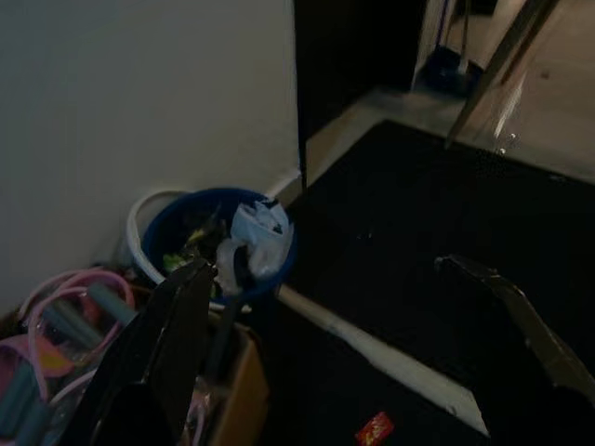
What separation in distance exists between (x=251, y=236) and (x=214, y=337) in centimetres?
26.1

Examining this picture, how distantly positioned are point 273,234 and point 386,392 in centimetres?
43.4

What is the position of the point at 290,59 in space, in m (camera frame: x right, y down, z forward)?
(-0.030, -0.405, 0.942)

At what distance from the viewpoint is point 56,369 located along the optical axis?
0.475m

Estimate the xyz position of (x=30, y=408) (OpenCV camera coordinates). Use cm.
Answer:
(-33.0, 22.6, 45.4)

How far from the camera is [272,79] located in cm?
92.3

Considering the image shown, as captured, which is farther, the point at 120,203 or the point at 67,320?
the point at 120,203

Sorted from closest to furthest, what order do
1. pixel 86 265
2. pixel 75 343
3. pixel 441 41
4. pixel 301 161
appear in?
pixel 75 343 < pixel 86 265 < pixel 301 161 < pixel 441 41

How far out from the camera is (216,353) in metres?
0.582

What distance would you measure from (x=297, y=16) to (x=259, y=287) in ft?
2.169

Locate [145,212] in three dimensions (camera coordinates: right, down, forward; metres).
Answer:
(-0.321, -0.020, 0.771)

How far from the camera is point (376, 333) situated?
932mm

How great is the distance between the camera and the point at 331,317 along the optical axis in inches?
38.10

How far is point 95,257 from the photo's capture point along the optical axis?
724 millimetres

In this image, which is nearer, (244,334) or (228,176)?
(244,334)

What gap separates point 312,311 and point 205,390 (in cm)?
48.1

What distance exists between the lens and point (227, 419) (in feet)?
1.698

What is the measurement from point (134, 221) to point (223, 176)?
0.297m

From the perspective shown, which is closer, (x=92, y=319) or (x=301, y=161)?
(x=92, y=319)

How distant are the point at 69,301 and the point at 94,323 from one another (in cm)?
5.0

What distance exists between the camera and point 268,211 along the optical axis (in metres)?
0.822

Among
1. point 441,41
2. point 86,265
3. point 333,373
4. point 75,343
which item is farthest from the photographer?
point 441,41

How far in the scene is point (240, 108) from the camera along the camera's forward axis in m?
0.879
